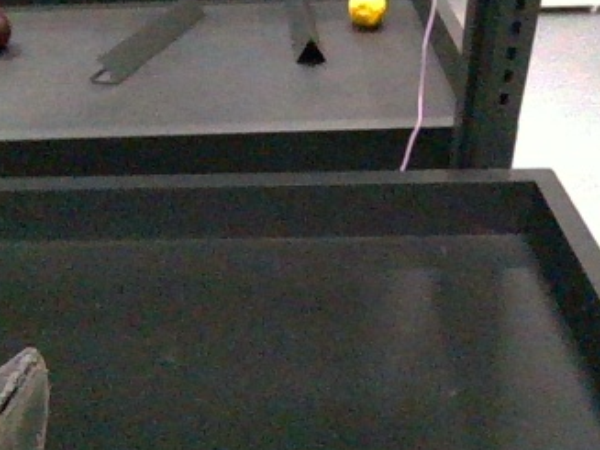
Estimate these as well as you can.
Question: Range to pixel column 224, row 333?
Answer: Around 69.2 cm.

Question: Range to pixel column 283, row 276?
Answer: Around 76.3 cm.

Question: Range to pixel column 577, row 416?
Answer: Around 60.6 cm.

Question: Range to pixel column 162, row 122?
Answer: Around 105.5 cm.

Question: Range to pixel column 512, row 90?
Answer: Around 76.0 cm.

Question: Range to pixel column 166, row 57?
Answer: Around 125.4 cm.

